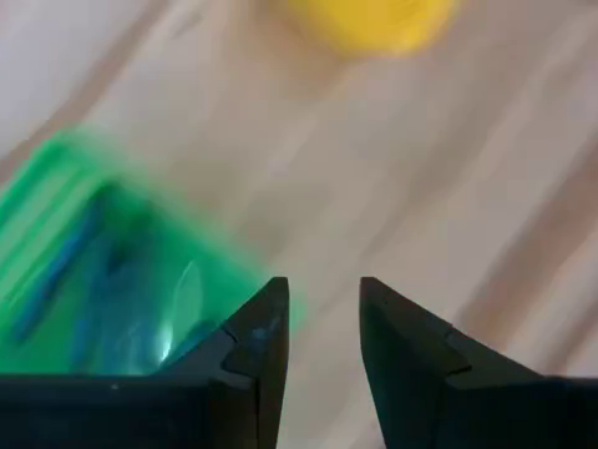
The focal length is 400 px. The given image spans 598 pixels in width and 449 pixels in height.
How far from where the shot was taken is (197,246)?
20.5 cm

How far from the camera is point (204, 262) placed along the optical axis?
207 millimetres

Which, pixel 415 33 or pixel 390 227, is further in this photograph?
pixel 390 227

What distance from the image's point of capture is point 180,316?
0.21m

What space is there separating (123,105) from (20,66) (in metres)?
0.05

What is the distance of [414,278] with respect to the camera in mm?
229

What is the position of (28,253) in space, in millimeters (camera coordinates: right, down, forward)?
(-130, 14, 190)

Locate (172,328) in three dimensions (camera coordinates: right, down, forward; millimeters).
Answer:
(-66, 54, 208)

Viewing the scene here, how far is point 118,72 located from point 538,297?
0.26 m

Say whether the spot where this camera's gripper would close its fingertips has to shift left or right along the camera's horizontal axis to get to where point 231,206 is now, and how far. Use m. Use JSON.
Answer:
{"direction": "left", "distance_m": 0.042}

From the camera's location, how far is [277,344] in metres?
0.07

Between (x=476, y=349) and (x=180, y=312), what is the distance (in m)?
0.17

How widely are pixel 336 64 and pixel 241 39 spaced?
0.05m

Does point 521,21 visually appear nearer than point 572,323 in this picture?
Yes

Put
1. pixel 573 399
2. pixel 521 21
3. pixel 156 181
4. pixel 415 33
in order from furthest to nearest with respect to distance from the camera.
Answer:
pixel 521 21 → pixel 156 181 → pixel 415 33 → pixel 573 399

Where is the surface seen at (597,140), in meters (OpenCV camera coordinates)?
(0.174, -0.049, 0.237)

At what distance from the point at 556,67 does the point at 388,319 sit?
0.721ft

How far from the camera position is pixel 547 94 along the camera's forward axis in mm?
227

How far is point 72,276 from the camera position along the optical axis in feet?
0.64

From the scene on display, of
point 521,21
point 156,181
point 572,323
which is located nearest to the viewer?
point 156,181

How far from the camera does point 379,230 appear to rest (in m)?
0.22

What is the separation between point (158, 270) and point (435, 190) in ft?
0.50

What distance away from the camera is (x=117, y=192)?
0.19m

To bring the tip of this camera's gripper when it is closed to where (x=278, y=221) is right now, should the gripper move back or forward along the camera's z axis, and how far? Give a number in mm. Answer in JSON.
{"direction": "forward", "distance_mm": 101}

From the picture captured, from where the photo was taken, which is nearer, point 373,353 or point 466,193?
point 373,353

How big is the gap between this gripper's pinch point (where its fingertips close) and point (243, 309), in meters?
0.03

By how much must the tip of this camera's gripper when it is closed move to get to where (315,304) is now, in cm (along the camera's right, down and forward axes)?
(0.1, 2.4, 11.1)
